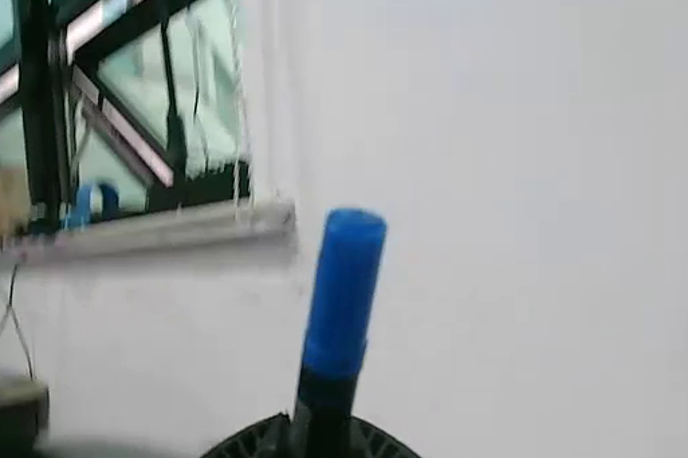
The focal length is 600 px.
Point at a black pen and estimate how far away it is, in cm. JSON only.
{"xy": [339, 292], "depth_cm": 10.7}
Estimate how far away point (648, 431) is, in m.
0.366
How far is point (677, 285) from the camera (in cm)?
34.4
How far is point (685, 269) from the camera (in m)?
0.340
